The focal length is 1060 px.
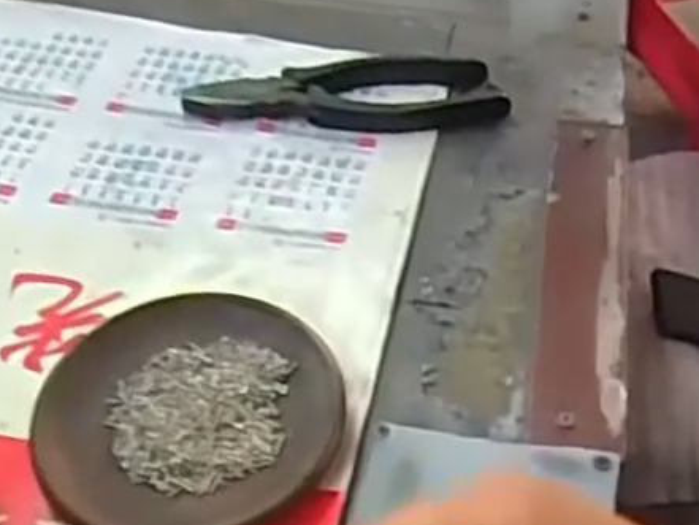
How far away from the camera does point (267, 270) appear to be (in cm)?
47.9

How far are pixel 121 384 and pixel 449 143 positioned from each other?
0.21 m

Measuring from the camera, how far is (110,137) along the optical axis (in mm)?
545

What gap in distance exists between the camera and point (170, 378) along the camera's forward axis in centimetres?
43.0

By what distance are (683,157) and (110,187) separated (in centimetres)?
98.8

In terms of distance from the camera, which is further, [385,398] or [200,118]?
[200,118]

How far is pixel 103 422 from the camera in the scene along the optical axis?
0.42 meters

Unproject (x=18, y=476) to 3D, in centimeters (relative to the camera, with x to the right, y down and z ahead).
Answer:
(-12.4, 8.0, 40.7)

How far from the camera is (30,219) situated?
0.51m

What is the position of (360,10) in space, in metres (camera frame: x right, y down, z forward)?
(0.007, -0.152, 0.634)

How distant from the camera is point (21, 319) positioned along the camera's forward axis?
0.46 meters

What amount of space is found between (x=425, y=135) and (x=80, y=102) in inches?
7.37

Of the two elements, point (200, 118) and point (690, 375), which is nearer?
point (200, 118)

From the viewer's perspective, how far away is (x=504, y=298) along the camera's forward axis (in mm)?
467

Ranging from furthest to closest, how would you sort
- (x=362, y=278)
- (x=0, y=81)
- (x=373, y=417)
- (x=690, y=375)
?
(x=690, y=375) > (x=0, y=81) > (x=362, y=278) > (x=373, y=417)

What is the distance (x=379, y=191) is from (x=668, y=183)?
882mm

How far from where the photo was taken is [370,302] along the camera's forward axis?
46.4 cm

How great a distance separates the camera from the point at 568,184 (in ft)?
1.69

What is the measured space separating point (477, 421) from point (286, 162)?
0.581ft

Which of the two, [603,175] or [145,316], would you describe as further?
[603,175]

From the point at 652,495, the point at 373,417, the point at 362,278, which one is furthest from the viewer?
the point at 652,495

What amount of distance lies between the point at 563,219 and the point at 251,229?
5.91 inches

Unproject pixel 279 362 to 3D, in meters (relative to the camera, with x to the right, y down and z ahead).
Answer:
(-0.028, 0.040, 0.428)
